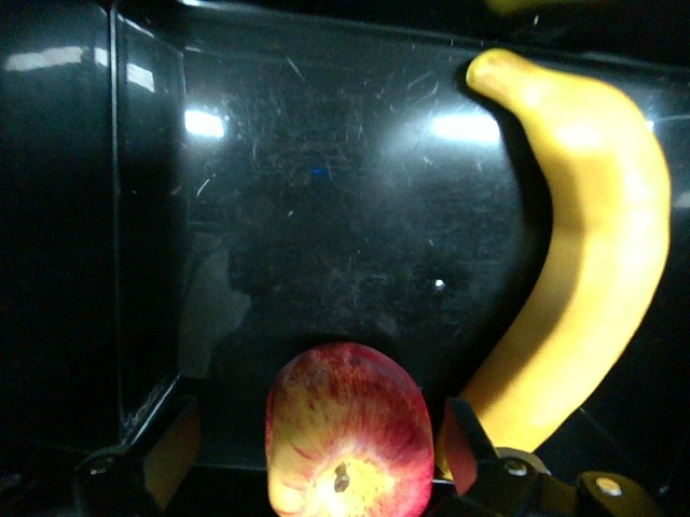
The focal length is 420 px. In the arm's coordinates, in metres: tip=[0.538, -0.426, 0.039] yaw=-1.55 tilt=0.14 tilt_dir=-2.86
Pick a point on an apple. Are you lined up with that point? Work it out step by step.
Apple: pixel (346, 431)
Where the gripper would land: (322, 421)
Error right in the image ~ 0.009 m
Error up in the image ~ 0.010 m (measured parallel to the ground, though from here the point appears below the landing spot)
Image right, in the arm's axes = (cos(yaw), sin(yaw)) = (cos(-1.55), sin(-1.55)) = (0.021, -1.000)
Image up, in the arm's axes = (-sin(yaw), cos(yaw)) = (1.000, 0.021)
Move = error right * image right + error up * image up = 0.009 * (0.021, -1.000) + 0.010 * (1.000, 0.021) = (0.010, -0.009) m
Target = tip + move = (0.538, -0.426) + (0.010, -0.009) = (0.548, -0.435) m
Distance to move = sqrt(0.010**2 + (-0.009)**2) = 0.013 m
Lined up (within 0.02 m)? 0.013 < 0.02, so yes
